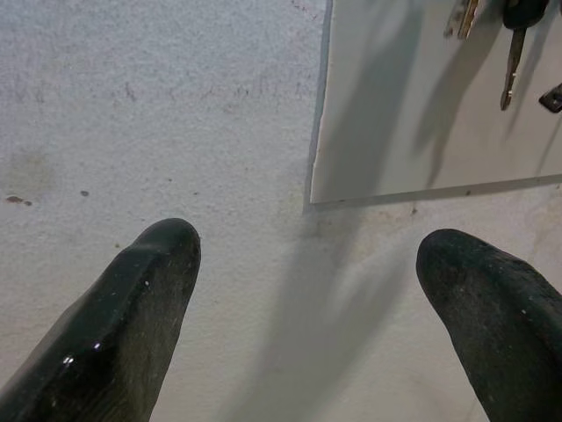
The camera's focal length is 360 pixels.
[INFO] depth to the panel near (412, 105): 23.2cm.
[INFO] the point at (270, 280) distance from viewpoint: 25.3cm.
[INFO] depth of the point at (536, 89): 26.7cm.
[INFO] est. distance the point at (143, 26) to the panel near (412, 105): 16.4cm.
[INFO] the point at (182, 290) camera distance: 9.0cm.
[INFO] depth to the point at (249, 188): 21.5cm.
